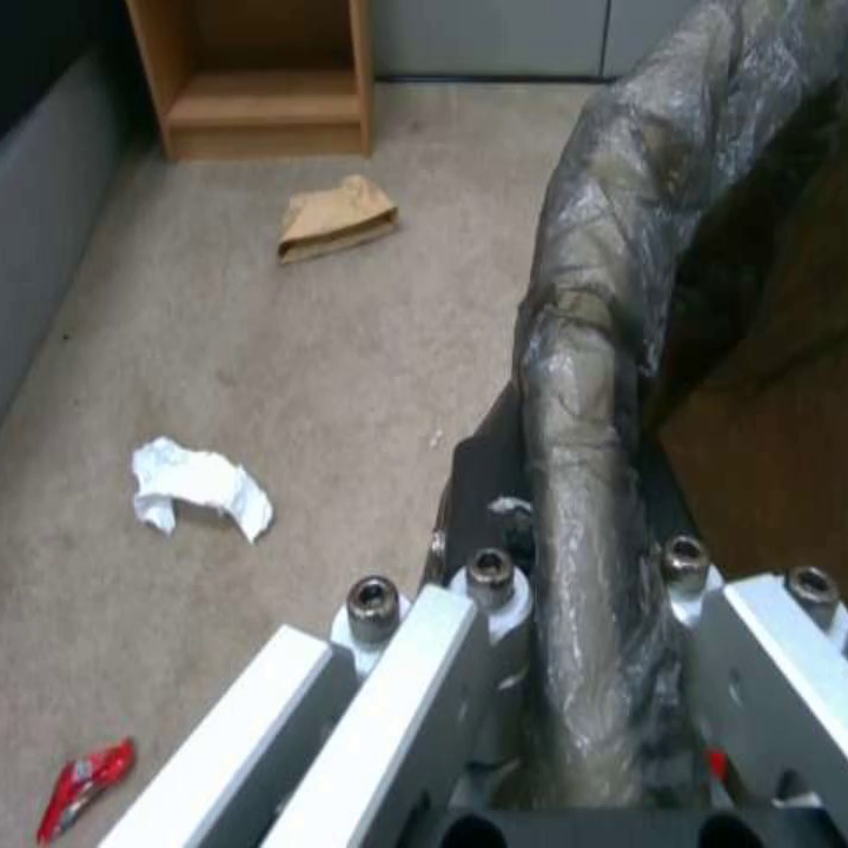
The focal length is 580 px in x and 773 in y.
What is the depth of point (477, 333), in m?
0.841
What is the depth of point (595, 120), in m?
0.130
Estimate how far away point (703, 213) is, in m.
0.132
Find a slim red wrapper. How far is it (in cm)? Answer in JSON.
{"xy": [85, 784], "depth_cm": 47.6}
